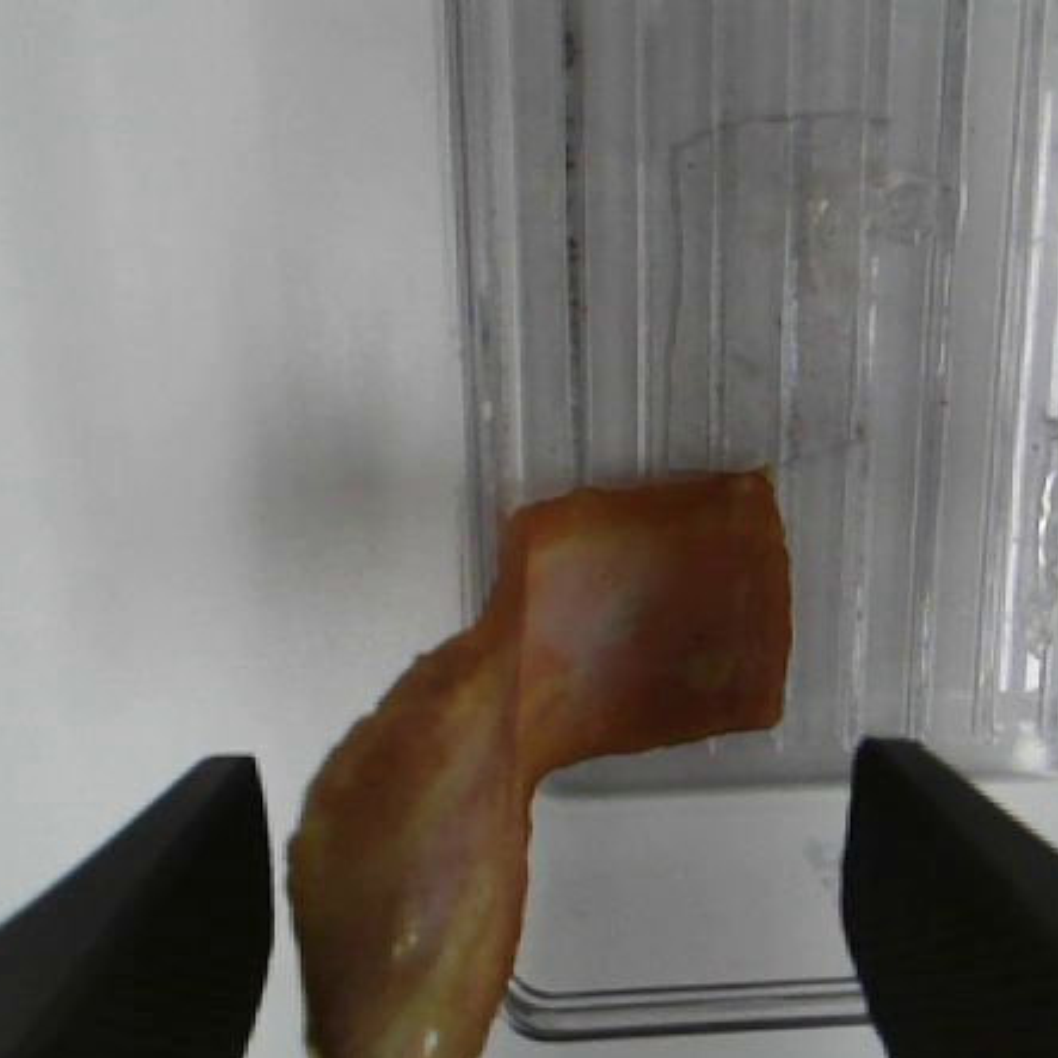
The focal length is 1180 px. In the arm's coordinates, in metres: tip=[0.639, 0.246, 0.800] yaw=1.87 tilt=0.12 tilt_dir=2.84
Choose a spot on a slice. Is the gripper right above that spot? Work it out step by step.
Slice: at (631, 631)
Going straight down, the gripper lands at: (535, 746)
Offset right in the image ≈ 0.018 m
Offset up in the image ≈ -0.002 m
Image right, in the arm's axes = (cos(yaw), sin(yaw)) = (cos(1.87), sin(1.87)) = (-0.295, 0.956)
Image up, in the arm's axes = (-sin(yaw), cos(yaw)) = (-0.956, -0.295)
Move = offset right · image right + offset up · image up = 0.018 · (-0.295, 0.956) + (-0.002) · (-0.956, -0.295) = (-0.003, 0.018) m
New position = tip + move = (0.639, 0.246) + (-0.003, 0.018) = (0.636, 0.264) m
Distance to move = √((-0.003)² + 0.018²) = 0.018 m
Lined up (within 0.02 m)? 0.018 < 0.02, so yes
